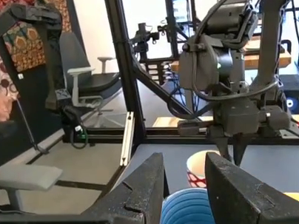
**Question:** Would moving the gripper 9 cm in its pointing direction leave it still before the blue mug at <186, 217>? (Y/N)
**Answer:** Y.

